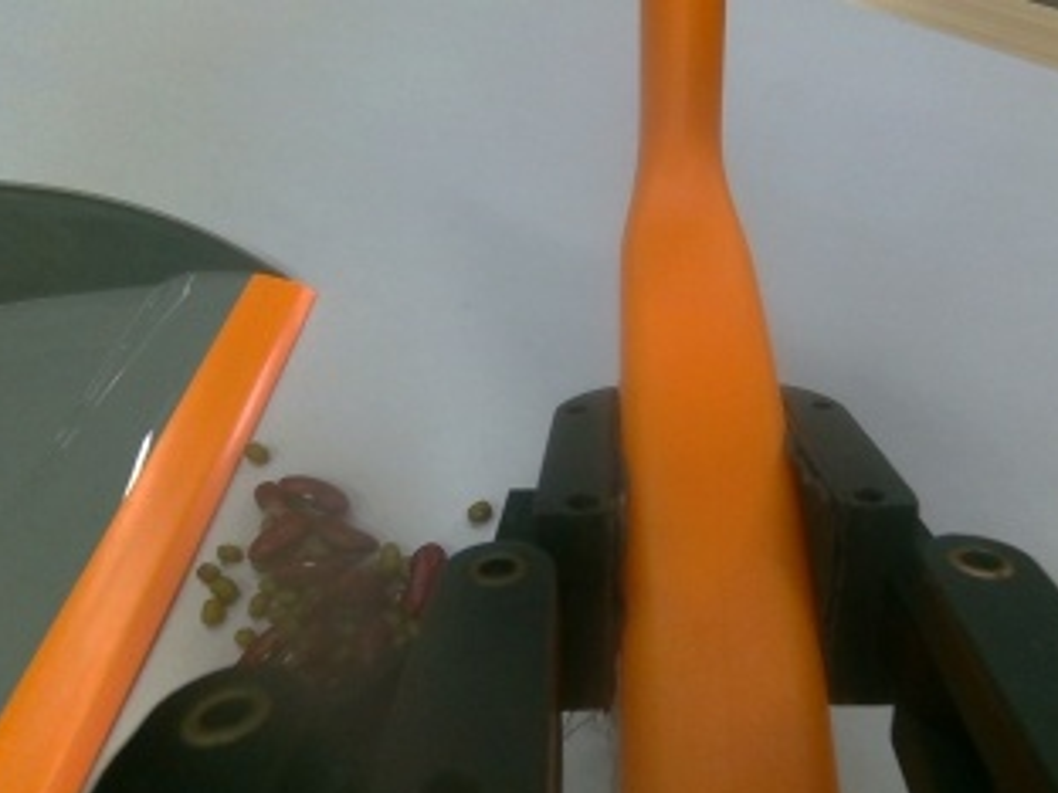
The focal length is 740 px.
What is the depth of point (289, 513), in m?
0.163
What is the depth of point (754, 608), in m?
0.079
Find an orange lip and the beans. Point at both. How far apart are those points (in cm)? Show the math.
Orange lip: at (144, 543), depth ≈ 15.2 cm
Beans: at (317, 560), depth ≈ 15.6 cm
Difference in the image plane ≈ 3.4 cm
Depth difference = 15.6 − 15.2 = 0.4 cm
Total distance = √(difference in the image plane² + depth difference²) = √(3.4² + 0.4²) = 3.4 cm
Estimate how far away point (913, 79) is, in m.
0.274
